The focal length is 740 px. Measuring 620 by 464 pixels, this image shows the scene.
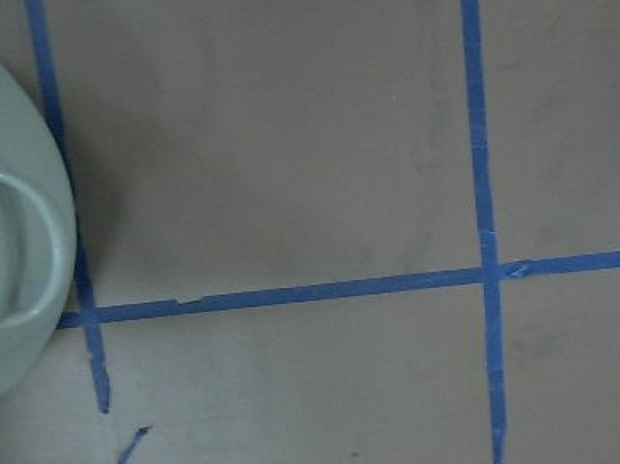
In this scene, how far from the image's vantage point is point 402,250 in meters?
0.444

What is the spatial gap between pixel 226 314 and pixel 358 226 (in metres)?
0.097

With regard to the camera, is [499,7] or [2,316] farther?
[499,7]

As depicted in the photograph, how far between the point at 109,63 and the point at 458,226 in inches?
8.73

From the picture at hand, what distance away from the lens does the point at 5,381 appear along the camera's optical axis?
15.33 inches

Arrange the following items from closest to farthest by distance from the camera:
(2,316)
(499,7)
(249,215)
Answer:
(2,316), (499,7), (249,215)

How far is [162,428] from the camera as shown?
475mm

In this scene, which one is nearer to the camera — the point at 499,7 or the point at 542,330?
the point at 499,7

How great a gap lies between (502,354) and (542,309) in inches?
1.46

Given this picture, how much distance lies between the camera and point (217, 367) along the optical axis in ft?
1.526

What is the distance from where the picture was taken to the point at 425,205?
1.439ft

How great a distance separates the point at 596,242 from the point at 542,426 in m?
0.122

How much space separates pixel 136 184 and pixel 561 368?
0.281 metres

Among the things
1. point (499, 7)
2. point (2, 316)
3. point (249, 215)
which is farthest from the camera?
point (249, 215)

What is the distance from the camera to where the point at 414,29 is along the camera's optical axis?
0.421 m

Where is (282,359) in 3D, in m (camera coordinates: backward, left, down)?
(-0.461, 0.017, 0.079)

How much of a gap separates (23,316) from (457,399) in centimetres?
26.0

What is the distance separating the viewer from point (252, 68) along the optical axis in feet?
1.415

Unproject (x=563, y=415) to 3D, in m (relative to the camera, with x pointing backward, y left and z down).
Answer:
(-0.456, -0.160, 0.116)

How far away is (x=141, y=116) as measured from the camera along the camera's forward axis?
440 mm

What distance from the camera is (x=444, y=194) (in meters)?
0.436

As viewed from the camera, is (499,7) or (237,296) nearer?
(499,7)

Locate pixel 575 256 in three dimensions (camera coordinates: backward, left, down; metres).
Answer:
(-0.438, -0.160, 0.015)
